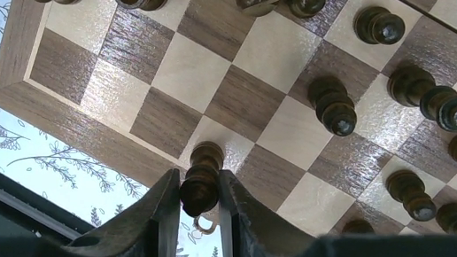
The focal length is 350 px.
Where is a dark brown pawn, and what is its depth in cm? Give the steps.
Location: (405, 186)
Edge pixels: (393, 174), (434, 217)
Apparent span = √((434 - 393)² + (217 - 174)²) = 59 px
Physical span ≈ 2.8 cm
Distance from the camera = focal length × physical span / apparent span = 350 × 2.8 / 59 = 16.6 cm
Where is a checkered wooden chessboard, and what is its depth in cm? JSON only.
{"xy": [133, 87], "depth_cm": 17.9}
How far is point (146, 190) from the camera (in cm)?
23.0
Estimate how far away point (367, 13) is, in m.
0.14
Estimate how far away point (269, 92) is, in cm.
16.9
